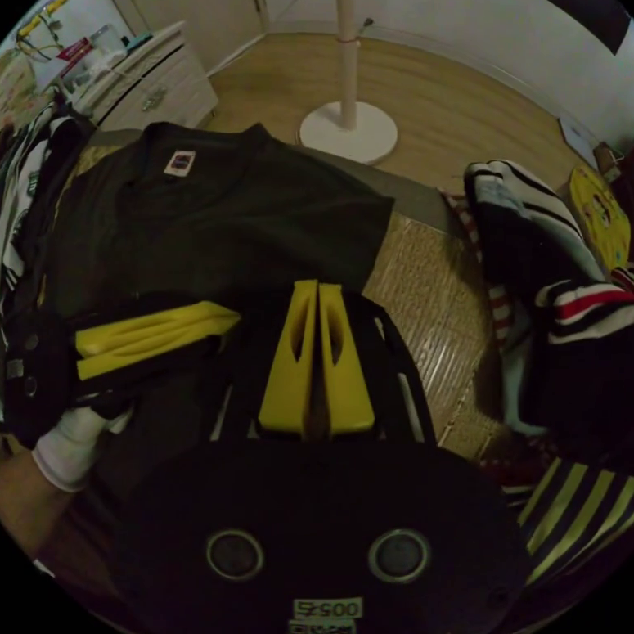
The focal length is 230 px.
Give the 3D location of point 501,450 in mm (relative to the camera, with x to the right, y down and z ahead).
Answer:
(221, 171, 198)

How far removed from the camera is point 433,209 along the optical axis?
0.714 ft

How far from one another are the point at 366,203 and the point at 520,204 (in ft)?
0.551

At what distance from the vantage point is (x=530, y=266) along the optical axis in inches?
5.84

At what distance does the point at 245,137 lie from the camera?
0.239m

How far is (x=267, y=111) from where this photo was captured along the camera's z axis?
89.6 cm

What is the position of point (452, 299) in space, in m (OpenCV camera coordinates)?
(0.141, -0.016, 0.212)

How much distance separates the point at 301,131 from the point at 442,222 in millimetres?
974

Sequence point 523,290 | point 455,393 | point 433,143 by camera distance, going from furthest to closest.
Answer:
point 433,143, point 455,393, point 523,290

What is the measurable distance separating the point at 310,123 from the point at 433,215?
3.276 ft

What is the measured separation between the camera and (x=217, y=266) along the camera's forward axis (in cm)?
23.7

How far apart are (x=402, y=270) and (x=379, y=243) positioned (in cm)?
3.6

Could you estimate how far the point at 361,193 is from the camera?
0.222 m

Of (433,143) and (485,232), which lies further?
(433,143)

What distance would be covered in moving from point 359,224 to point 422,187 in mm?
95

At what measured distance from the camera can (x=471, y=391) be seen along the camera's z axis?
20.5 centimetres

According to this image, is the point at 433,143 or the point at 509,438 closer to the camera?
the point at 509,438

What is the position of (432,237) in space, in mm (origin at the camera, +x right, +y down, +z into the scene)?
(125, -83, 217)

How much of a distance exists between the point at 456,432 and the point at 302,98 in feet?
4.929

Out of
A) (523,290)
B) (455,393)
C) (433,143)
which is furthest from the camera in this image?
(433,143)

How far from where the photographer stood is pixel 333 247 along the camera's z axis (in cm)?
22.3

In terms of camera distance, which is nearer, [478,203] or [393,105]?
[478,203]

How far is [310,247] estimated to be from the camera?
22.2 centimetres
